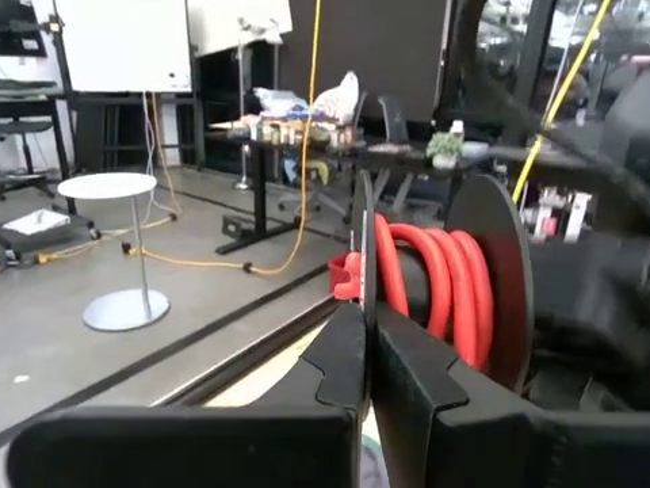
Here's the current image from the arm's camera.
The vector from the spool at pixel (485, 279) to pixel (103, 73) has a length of 4.45 m.
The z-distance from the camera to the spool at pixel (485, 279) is 0.12 m.
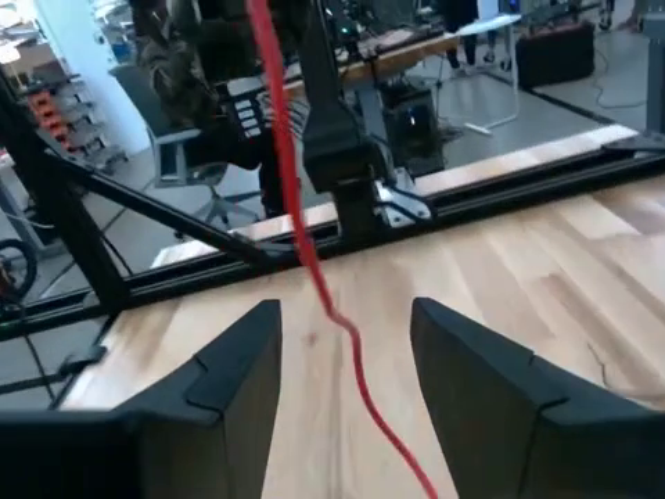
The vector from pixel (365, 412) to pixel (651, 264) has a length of 0.29 m.
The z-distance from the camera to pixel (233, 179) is 3.20 m.
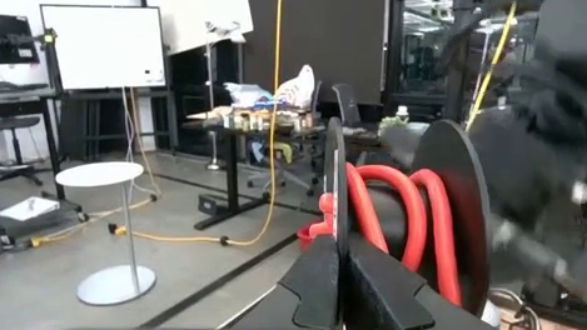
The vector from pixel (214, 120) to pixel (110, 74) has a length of 2.13 m.
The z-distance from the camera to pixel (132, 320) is 1.97 m.
